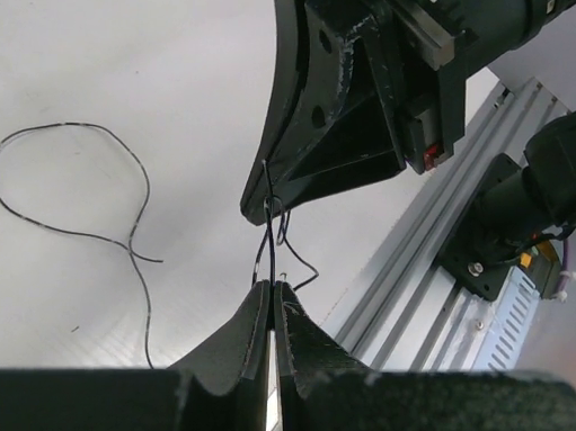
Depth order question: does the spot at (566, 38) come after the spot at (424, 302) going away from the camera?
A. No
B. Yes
B.
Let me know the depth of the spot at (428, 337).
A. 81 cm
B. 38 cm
B.
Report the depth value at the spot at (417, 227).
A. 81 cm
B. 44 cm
B.
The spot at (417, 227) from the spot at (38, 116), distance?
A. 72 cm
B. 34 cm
B.
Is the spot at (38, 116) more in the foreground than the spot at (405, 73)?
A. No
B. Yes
A.
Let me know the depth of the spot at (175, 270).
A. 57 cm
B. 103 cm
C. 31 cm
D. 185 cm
C.
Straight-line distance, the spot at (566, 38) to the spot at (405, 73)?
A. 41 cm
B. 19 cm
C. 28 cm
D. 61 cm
D.
